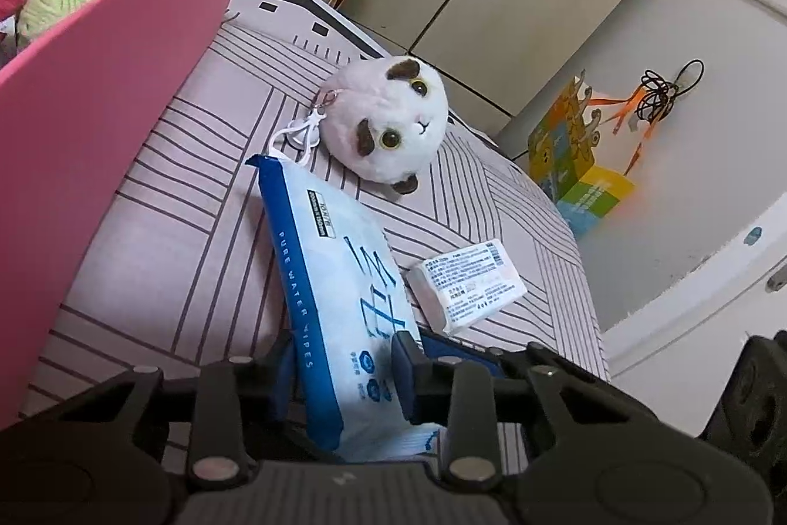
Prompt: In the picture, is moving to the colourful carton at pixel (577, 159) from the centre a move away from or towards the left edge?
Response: Away from

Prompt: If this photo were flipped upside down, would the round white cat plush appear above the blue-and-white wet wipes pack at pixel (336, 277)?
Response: No

